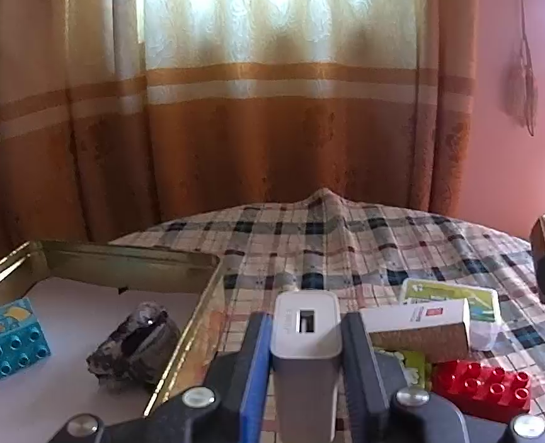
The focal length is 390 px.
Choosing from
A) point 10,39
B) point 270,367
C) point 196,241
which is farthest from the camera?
point 10,39

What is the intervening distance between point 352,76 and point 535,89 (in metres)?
0.474

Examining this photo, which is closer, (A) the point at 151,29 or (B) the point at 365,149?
(A) the point at 151,29

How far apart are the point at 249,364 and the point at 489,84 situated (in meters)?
0.904

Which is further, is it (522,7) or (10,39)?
(522,7)

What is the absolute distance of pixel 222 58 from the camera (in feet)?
2.145

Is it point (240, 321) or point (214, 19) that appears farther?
point (214, 19)

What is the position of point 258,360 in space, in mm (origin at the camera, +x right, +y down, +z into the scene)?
(-4, 36, 96)

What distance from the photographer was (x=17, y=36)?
540mm

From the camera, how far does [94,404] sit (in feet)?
0.651

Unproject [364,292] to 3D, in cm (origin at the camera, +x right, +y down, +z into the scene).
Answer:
(7.9, 6.2, 32.2)

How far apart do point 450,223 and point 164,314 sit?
1.108ft

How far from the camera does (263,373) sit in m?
0.095

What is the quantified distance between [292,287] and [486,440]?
0.884ft

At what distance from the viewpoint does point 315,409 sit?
0.112m

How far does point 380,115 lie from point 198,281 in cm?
53.5

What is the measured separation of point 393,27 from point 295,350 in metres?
0.693

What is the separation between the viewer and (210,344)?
0.247 metres

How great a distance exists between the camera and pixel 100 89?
2.227ft

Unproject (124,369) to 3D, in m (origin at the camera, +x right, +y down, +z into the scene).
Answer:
(-0.087, 0.085, 0.200)

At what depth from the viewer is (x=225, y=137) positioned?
0.706 meters

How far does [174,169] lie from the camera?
2.346 ft

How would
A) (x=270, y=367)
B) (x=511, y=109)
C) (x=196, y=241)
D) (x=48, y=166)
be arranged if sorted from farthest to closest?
(x=511, y=109) → (x=48, y=166) → (x=196, y=241) → (x=270, y=367)
